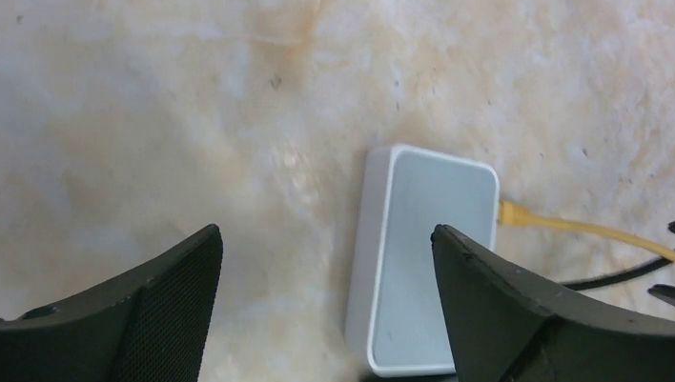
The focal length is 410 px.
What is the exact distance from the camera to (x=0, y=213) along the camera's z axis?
5.53 inches

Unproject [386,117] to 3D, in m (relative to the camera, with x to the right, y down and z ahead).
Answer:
(0.025, -0.038, 0.212)

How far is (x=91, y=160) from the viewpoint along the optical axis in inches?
6.01

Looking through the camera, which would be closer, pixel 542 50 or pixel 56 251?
pixel 56 251

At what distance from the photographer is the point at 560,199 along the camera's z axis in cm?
27.2

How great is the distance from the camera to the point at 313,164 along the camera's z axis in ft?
0.64

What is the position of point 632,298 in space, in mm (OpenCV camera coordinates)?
(219, 80, 309)

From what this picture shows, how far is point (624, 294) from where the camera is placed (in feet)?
1.00

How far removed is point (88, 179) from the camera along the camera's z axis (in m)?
0.15

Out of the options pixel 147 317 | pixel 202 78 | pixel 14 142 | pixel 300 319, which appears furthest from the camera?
pixel 300 319

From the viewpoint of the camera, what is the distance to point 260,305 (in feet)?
0.60

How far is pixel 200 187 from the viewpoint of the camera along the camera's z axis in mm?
171

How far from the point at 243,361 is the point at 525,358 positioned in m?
0.13

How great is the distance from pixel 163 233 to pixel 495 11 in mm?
223

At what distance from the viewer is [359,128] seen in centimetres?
20.5

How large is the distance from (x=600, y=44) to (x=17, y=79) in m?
0.34

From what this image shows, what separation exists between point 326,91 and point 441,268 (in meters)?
0.10

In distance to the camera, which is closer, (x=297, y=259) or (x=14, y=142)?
(x=14, y=142)

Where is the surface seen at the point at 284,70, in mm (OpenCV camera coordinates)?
(-24, -55, 187)

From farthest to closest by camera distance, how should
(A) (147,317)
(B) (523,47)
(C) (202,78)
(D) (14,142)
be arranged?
(B) (523,47)
(C) (202,78)
(D) (14,142)
(A) (147,317)

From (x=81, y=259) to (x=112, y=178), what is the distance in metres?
0.03

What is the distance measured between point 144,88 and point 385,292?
0.13 meters

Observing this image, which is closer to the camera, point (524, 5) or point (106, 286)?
point (106, 286)
